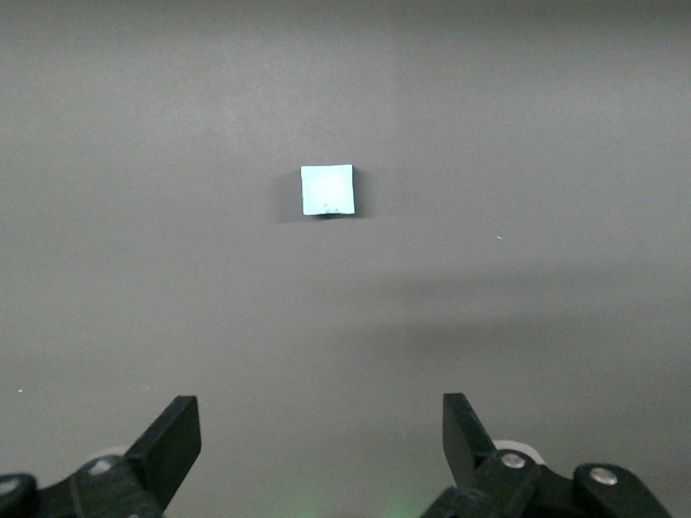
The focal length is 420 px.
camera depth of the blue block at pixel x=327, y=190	506 millimeters
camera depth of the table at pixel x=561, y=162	550 millimeters
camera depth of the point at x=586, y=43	521 millimeters
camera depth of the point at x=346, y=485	645 millimeters
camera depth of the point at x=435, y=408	620 millimeters
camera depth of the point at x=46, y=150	543 millimeters
